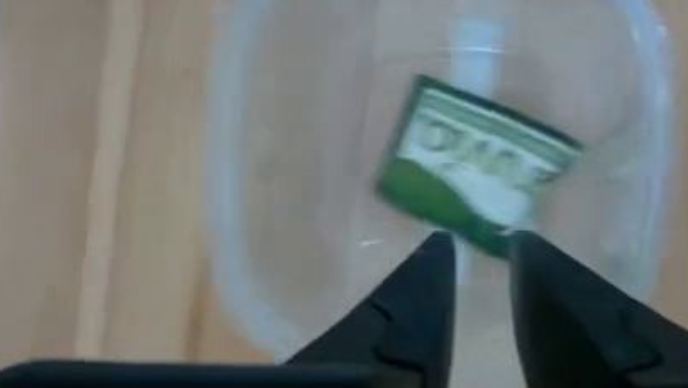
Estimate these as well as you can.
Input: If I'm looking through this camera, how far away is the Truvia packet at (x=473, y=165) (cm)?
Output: Roughly 14.4 centimeters
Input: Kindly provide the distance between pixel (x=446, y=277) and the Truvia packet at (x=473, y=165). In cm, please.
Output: Roughly 6.6 centimeters
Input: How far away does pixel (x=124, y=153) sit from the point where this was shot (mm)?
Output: Roughly 194 millimeters
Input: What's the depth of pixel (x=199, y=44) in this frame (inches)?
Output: Roughly 7.2 inches
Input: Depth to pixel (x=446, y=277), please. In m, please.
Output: Roughly 0.083 meters
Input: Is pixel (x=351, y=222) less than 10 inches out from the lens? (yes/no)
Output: Yes
